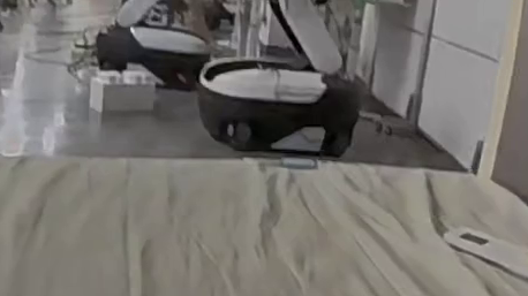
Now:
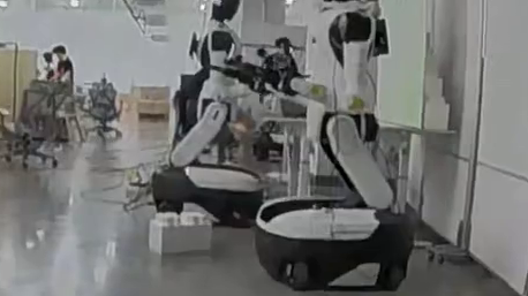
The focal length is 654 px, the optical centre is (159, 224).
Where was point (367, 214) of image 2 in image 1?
[314, 78]
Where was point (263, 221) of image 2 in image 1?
[206, 80]
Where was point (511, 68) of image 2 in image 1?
out of view
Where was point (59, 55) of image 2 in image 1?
out of view
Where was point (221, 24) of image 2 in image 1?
out of view
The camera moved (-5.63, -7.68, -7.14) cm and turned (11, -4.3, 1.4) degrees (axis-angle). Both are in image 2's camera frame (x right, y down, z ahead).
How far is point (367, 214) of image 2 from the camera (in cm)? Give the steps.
Same point in image 1: (314, 78)
Lens distortion: too large to triangulate
Estimated depth ≈ 285.9 cm
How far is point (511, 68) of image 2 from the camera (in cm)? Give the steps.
Same point in image 1: out of view, so can't triangulate
Estimated depth ≈ 281.1 cm
